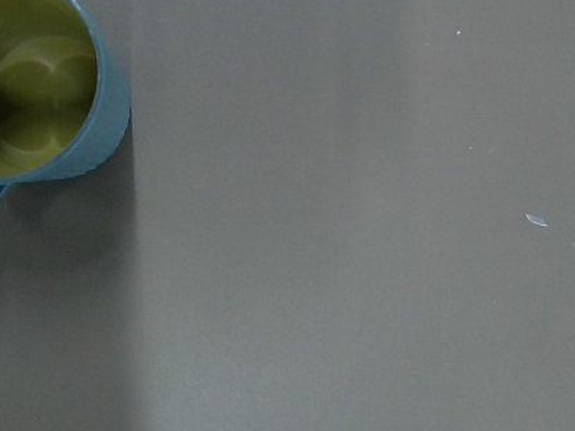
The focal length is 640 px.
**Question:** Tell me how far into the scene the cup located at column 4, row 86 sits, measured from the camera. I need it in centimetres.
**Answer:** Approx. 31.7 centimetres

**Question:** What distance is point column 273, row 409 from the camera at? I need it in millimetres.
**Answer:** Approx. 343 millimetres

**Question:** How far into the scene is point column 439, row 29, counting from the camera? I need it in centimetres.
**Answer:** Approx. 34.5 centimetres

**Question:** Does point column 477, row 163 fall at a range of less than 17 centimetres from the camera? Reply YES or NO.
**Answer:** NO

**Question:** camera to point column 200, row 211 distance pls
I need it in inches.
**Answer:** Approx. 13.2 inches

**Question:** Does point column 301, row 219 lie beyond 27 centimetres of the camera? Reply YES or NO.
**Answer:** YES

